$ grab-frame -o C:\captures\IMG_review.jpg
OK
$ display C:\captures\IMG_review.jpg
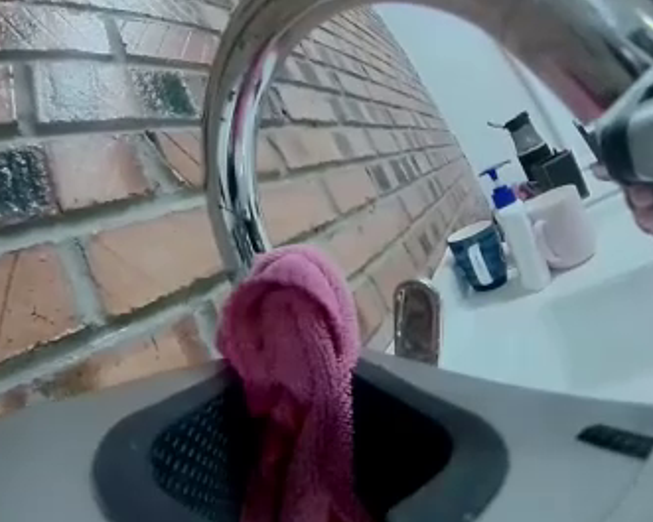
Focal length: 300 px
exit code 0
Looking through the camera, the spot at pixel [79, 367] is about 11.7 centimeters away.
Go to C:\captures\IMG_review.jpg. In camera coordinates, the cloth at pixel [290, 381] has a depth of 8.9 centimeters.
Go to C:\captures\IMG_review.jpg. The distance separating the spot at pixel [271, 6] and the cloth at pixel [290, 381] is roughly 10.6 centimeters.
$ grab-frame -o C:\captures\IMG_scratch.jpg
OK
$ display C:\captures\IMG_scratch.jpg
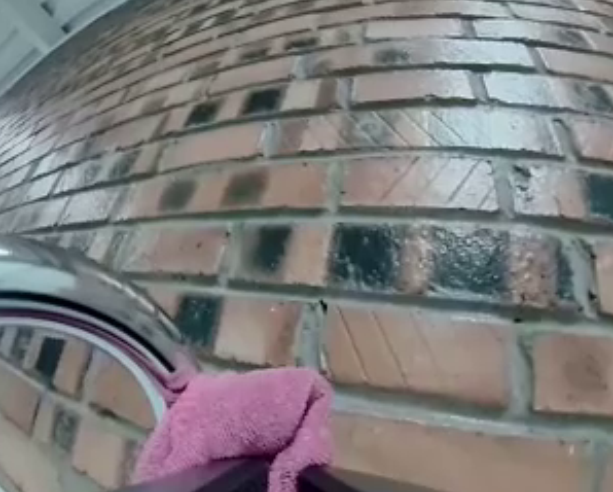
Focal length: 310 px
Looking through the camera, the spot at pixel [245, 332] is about 20.2 centimeters away.
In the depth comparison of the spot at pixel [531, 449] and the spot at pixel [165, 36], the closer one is the spot at pixel [531, 449].
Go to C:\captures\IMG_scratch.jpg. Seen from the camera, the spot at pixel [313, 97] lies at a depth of 30.7 centimeters.
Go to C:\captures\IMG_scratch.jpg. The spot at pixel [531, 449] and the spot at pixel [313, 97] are 33.1 centimeters apart.
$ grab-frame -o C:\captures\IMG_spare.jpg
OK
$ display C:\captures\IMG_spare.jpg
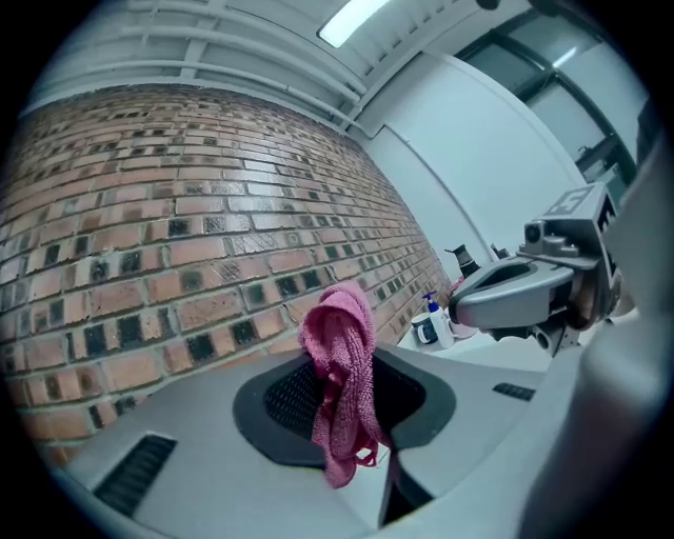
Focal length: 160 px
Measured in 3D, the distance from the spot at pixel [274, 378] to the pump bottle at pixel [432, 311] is 48.5 centimeters.
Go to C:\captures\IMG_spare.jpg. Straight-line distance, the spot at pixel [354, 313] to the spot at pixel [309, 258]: 34.8 centimeters.
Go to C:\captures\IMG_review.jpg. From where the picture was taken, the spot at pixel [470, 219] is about 86.1 centimeters away.
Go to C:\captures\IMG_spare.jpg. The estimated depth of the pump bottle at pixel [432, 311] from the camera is 42.6 centimeters.
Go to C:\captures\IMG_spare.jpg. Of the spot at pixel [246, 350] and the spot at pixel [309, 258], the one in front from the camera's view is the spot at pixel [246, 350].
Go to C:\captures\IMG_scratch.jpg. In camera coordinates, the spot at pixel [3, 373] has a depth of 25.8 centimeters.
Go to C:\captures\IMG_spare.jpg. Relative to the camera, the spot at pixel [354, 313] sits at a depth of 8.7 centimeters.
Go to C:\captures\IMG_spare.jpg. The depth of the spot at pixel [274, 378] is 6.2 centimeters.
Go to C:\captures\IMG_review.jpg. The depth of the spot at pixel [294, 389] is 8.9 centimeters.
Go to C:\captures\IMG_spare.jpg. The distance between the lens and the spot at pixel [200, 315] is 21.6 centimeters.
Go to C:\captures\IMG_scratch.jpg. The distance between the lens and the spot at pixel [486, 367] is 15.3 centimeters.
